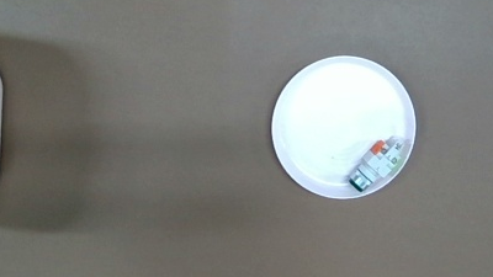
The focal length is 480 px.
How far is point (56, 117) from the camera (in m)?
0.624
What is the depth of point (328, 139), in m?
0.626
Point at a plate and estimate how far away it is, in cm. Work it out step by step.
Location: (344, 105)
Edge pixels: (293, 178), (394, 76)
Size in the image = sqrt((394 - 293)^2 + (178 - 76)^2) = 144 px
Real size ≈ 18.5 cm
Depth = focal length * real size / size in the image = 480 * 18.5 / 144 = 61.7 cm
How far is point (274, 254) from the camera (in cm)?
65.2
